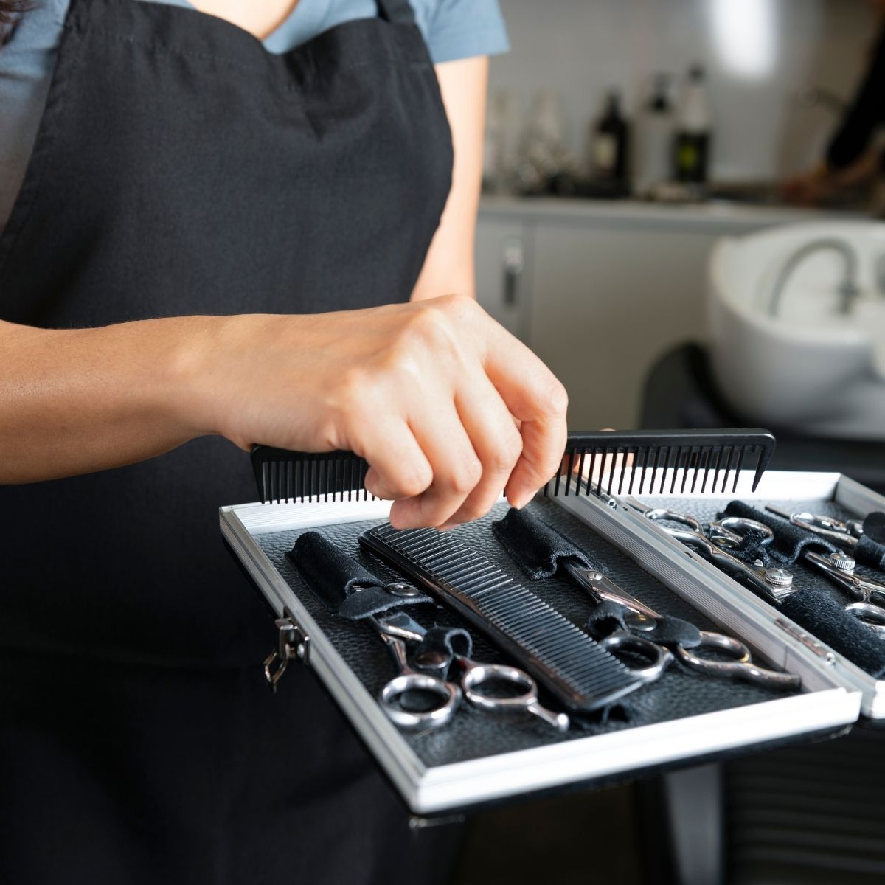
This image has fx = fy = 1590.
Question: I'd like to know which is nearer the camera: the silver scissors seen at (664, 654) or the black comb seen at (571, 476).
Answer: The silver scissors.

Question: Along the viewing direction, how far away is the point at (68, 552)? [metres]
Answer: 0.664 metres.

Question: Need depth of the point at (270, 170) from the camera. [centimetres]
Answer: 67.4 centimetres.

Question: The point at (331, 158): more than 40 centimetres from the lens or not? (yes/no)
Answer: Yes.

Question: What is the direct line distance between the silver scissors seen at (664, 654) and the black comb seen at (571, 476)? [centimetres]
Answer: 12.8 centimetres.

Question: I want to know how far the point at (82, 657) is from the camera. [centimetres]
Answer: 67.7 centimetres.

